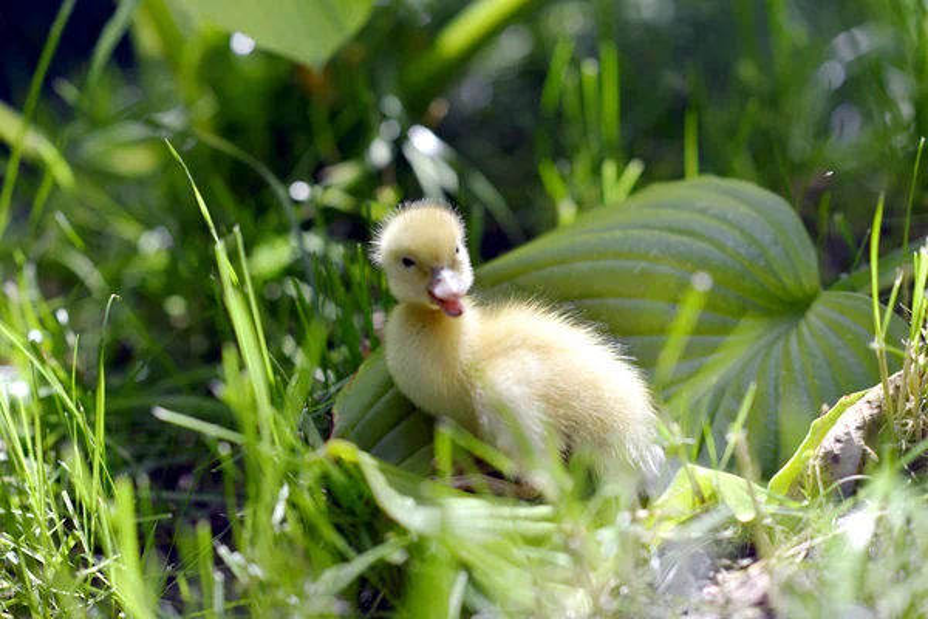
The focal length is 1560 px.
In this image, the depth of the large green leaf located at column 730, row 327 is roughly 52 cm.
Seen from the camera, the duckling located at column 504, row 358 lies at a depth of 47 cm.
